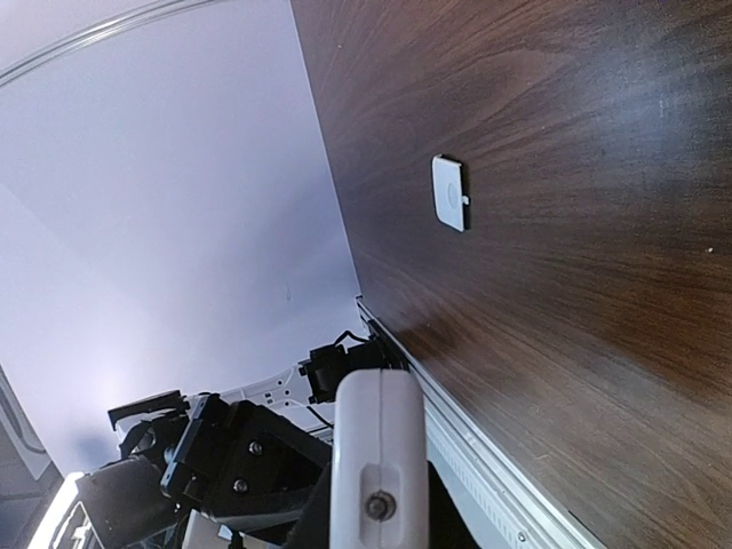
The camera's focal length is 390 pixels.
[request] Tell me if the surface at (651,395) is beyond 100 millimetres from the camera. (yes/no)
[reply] yes
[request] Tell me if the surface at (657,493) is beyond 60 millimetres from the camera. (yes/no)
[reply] yes
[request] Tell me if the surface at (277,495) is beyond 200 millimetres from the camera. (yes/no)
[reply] no
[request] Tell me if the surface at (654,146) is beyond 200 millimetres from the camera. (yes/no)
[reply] no
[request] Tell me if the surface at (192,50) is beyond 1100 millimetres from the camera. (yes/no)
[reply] no
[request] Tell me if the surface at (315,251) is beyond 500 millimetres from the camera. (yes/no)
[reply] yes
